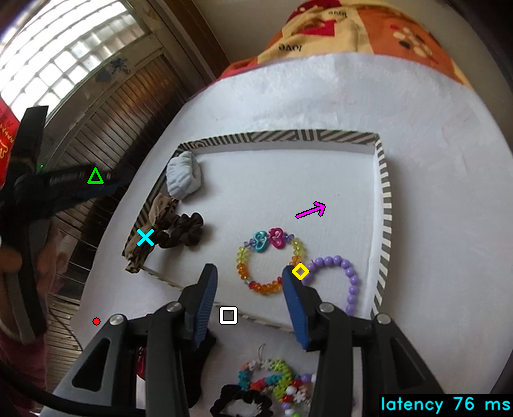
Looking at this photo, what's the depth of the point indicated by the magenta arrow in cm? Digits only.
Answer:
21.1
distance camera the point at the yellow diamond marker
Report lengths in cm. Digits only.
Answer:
18.7
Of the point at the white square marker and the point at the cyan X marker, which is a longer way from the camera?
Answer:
point at the cyan X marker
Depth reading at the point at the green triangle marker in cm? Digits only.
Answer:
12.8
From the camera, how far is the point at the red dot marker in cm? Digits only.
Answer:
27.0
